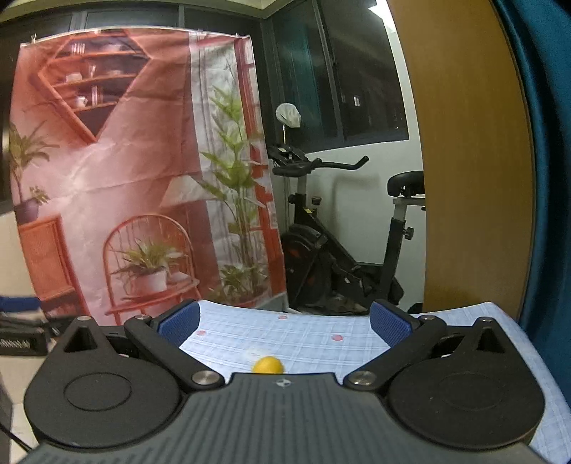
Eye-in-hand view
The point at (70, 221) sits 85.6cm from the camera.
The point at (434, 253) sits 68.8cm from the camera.
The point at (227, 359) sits 55.7cm from the camera.
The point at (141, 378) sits 5.1cm from the camera.
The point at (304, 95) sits 185.9cm from the camera.
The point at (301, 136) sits 196.0cm from the camera.
